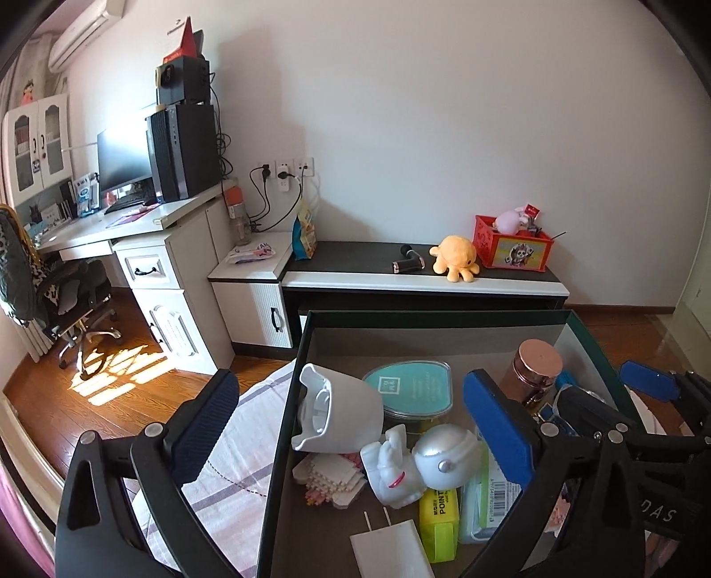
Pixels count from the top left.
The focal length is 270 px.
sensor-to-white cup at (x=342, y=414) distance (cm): 14.9
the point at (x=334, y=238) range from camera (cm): 126.5
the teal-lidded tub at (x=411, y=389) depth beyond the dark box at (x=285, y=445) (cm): 4.7
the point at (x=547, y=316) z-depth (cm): 23.1
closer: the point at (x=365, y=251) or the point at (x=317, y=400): point at (x=317, y=400)
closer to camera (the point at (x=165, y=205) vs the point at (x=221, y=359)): point at (x=165, y=205)
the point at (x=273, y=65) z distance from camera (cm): 82.5
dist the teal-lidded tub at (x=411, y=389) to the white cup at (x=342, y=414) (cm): 6.4
